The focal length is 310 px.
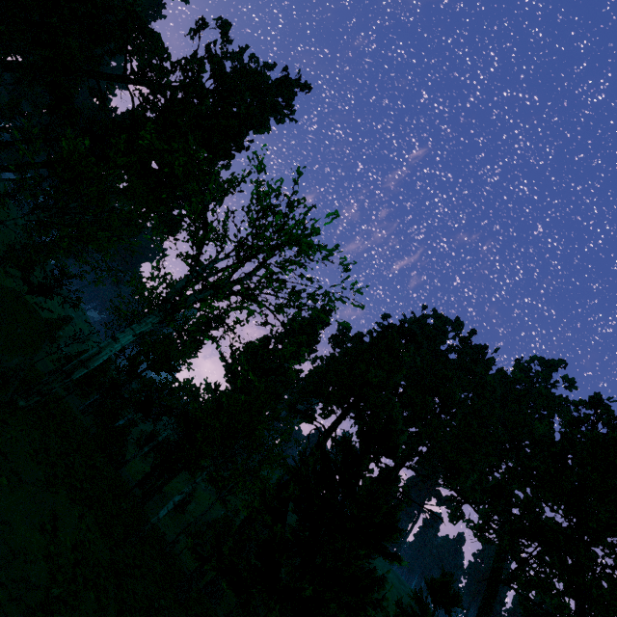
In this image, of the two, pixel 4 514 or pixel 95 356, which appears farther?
pixel 95 356

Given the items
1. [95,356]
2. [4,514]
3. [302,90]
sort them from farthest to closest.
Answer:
[302,90]
[95,356]
[4,514]

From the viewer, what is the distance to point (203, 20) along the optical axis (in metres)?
31.1

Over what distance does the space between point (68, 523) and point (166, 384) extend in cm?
2586

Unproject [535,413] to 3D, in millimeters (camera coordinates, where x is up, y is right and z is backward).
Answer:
(-16678, 36199, -49188)

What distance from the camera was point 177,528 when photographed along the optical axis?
4088 centimetres

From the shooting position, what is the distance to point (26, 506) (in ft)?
37.8

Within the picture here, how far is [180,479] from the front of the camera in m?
58.0

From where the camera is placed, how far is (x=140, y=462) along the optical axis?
55188mm

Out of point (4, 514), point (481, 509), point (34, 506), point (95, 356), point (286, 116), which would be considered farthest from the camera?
point (286, 116)

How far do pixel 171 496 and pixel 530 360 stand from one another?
66.5 metres

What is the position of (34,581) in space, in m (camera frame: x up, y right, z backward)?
(-8.75, -8.78, -9.88)

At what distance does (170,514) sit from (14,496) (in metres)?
39.1

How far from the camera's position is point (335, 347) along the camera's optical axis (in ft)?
162

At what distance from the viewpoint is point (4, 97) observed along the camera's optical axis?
68812 mm

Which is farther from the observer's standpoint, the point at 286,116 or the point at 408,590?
the point at 408,590

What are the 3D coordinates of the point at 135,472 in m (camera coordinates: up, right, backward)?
(-25.46, -26.80, -47.78)

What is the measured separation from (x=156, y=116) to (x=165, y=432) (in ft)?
109

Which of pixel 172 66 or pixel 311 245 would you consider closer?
pixel 311 245

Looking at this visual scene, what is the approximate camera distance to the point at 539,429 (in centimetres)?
2878

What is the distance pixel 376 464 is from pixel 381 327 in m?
11.4

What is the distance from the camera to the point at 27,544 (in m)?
10.6

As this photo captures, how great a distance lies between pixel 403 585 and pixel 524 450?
5970cm
